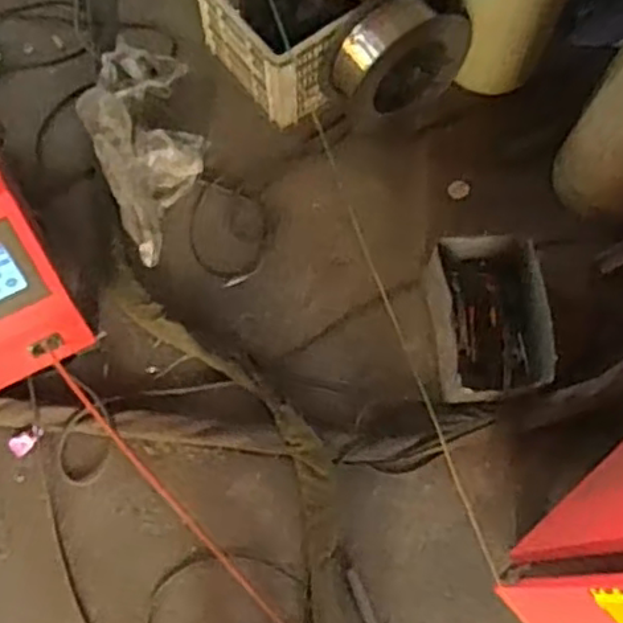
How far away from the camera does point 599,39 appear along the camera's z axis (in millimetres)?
1707

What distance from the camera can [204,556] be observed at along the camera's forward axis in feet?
4.353

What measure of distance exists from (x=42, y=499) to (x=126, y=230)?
0.522 m

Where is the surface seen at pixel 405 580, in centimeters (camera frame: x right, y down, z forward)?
(16.3, 46.5, 133.3)

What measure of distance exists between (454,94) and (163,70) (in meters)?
0.621

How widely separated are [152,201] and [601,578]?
3.390ft

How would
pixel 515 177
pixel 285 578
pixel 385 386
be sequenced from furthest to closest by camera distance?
pixel 515 177
pixel 385 386
pixel 285 578

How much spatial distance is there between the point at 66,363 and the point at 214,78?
0.701 m

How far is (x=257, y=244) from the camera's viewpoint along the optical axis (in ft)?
5.135

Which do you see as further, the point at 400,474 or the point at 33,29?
the point at 33,29

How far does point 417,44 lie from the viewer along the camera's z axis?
1481 millimetres

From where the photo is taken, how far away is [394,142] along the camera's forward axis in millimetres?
1643

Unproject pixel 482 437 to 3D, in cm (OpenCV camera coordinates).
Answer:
(30.3, 22.3, 137.1)

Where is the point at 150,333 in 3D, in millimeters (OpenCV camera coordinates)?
(-301, 43, 1456)

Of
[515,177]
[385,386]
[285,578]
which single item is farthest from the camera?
[515,177]

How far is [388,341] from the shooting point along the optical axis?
1467 millimetres

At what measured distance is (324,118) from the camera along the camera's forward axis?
1611mm

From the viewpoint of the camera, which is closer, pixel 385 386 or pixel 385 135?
pixel 385 386

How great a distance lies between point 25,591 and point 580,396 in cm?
101.9

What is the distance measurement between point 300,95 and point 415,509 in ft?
2.751

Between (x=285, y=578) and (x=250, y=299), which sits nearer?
(x=285, y=578)

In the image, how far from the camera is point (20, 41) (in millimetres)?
1730

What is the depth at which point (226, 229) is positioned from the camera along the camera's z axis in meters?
1.569
